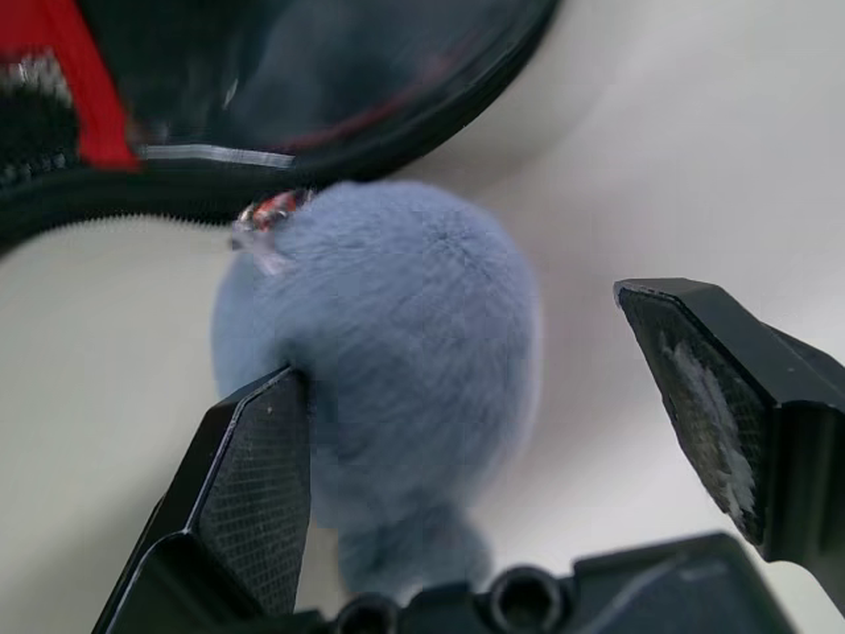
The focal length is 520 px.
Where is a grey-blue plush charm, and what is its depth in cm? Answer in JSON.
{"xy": [400, 303], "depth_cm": 9.5}
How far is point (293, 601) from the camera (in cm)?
7.9
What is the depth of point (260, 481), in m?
0.077
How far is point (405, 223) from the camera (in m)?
0.097
